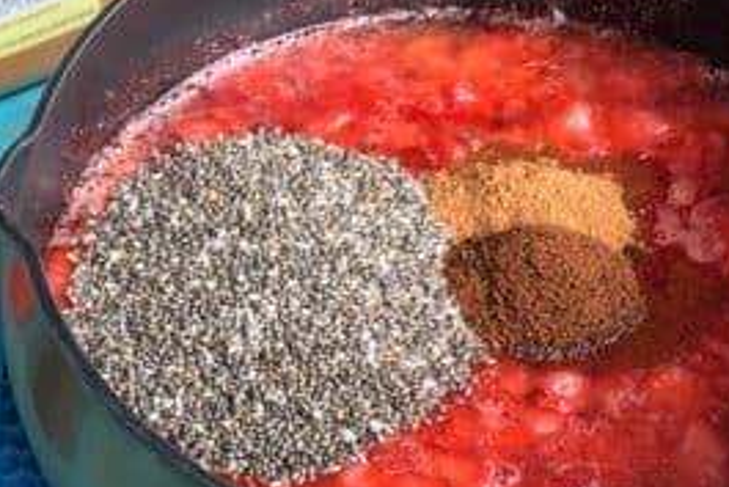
For my lab report, what is the width of the chia seed pile, in centimeters? Digits only.
8.4

If I'm looking through this camera, how far away is the chia seed pile, in centimeters? Digits only.
49.5

